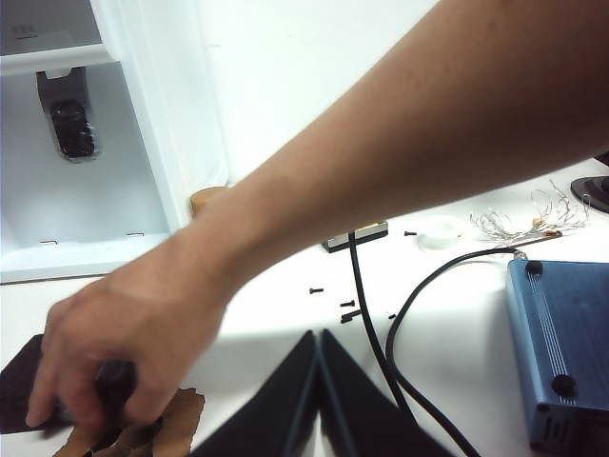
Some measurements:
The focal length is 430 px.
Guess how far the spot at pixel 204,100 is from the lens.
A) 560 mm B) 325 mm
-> A)
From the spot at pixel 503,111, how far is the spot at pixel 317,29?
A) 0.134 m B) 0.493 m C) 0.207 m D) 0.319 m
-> B)
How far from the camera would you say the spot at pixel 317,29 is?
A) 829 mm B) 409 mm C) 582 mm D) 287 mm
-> C)
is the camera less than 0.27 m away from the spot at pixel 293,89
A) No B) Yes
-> A)
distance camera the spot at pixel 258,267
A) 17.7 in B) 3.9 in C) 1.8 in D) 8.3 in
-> D)
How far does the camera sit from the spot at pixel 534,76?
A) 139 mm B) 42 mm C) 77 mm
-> A)
